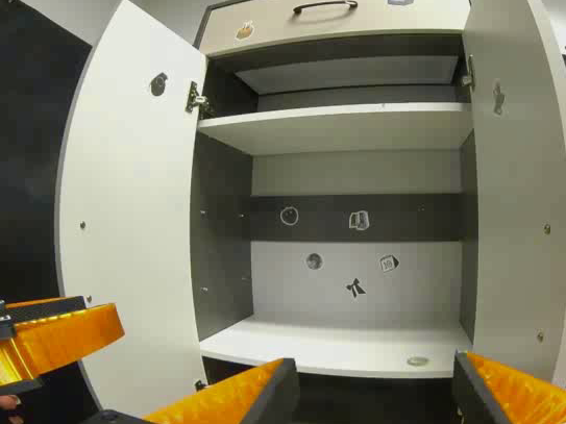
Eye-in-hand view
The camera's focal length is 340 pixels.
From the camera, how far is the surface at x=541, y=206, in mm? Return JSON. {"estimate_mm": 195}
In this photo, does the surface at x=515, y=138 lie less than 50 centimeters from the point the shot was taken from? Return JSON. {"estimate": true}
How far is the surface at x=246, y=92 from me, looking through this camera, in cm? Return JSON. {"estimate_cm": 75.9}
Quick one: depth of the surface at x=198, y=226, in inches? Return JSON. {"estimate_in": 23.6}
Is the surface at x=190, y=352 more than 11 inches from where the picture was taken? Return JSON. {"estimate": true}
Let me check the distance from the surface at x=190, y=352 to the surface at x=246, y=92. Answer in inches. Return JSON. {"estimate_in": 25.5}
